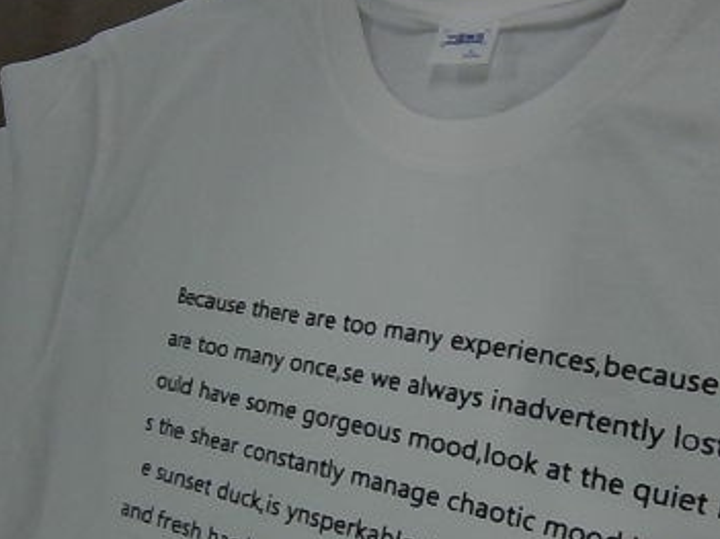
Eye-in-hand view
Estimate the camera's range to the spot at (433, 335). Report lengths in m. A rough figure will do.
Roughly 0.42 m.
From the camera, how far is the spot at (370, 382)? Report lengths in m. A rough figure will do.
Roughly 0.43 m.
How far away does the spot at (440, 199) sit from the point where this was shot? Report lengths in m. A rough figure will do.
Roughly 0.44 m.
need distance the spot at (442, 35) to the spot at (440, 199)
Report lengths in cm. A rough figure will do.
Roughly 8 cm.
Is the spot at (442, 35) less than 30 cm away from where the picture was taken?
Nope.
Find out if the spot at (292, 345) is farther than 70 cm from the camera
Nope.
